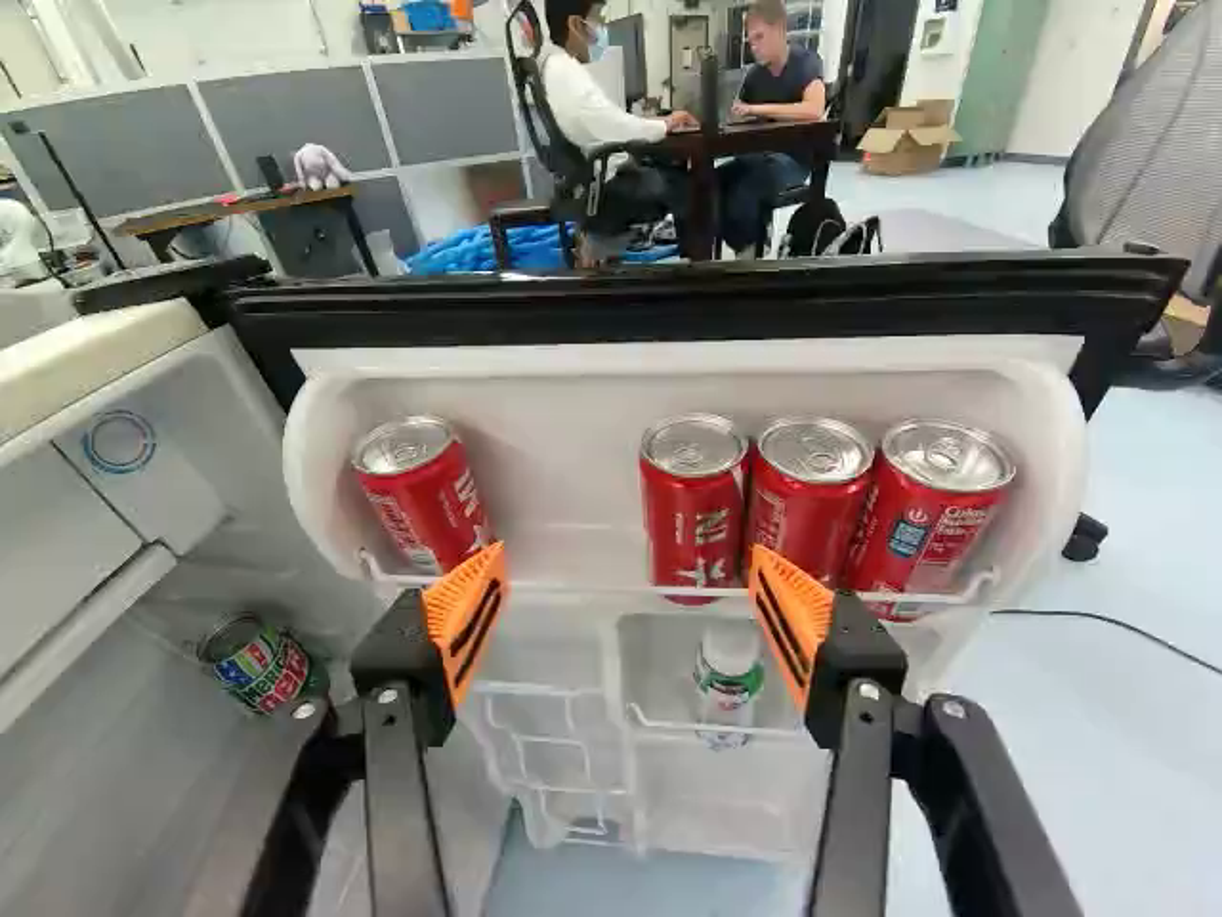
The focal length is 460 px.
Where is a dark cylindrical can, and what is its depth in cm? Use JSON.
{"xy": [260, 663], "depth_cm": 40.1}
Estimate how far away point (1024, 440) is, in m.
0.211
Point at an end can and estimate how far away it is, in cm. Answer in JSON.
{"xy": [927, 512], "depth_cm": 20.7}
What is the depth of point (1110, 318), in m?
0.202
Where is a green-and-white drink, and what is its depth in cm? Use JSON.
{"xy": [728, 682], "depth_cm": 33.4}
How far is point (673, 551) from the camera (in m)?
0.249
